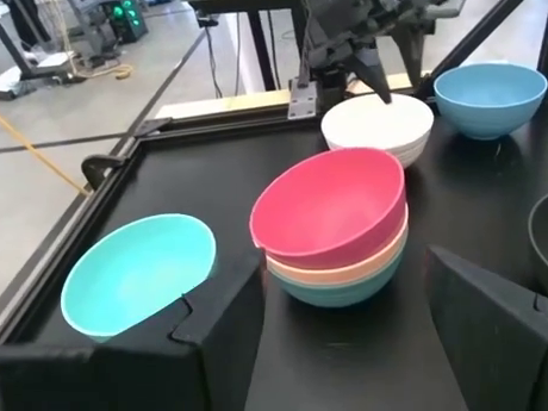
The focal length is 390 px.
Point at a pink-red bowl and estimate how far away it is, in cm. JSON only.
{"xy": [330, 207], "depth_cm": 43.5}
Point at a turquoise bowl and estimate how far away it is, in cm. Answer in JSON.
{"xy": [150, 261], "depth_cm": 44.1}
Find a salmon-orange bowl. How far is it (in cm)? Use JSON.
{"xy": [347, 274], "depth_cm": 32.4}
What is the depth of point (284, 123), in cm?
69.3
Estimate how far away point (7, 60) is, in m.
4.37
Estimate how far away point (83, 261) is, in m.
0.40
